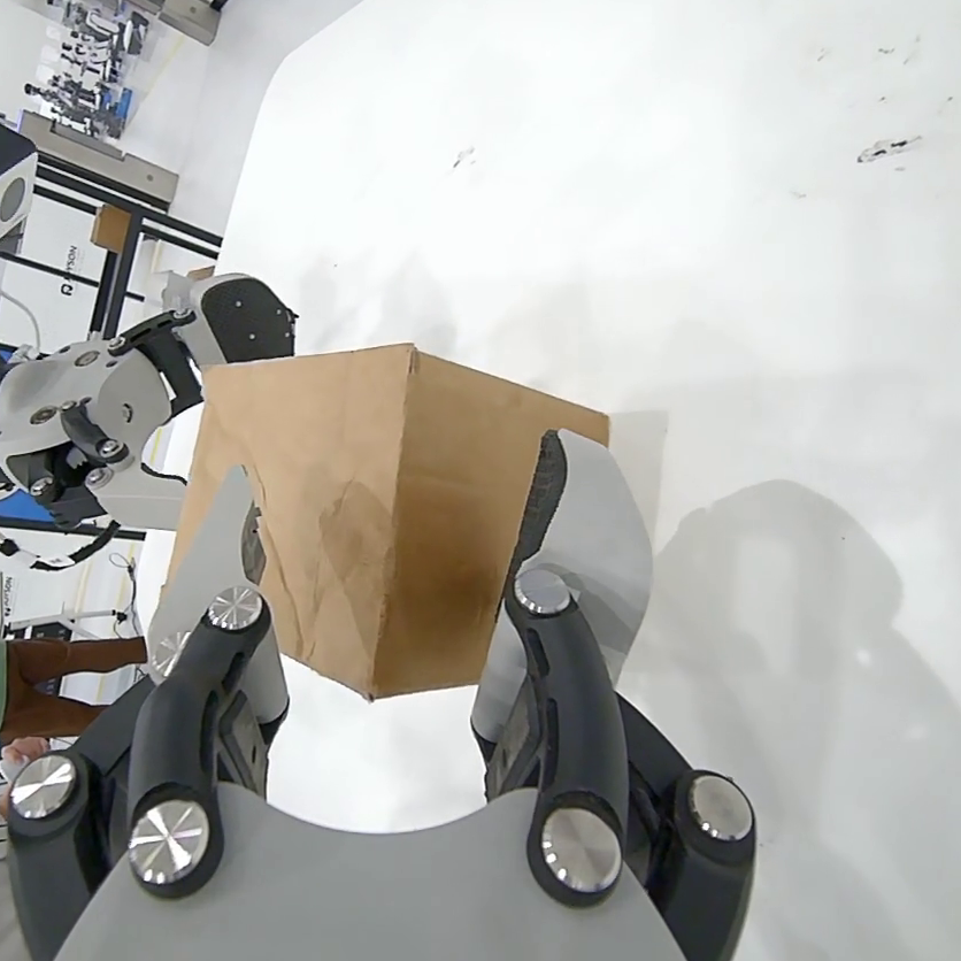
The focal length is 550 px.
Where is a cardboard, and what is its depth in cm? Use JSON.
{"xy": [392, 463], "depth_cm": 11.6}
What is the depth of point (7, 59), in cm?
376.0
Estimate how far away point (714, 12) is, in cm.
16.0
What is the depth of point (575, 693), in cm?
7.0
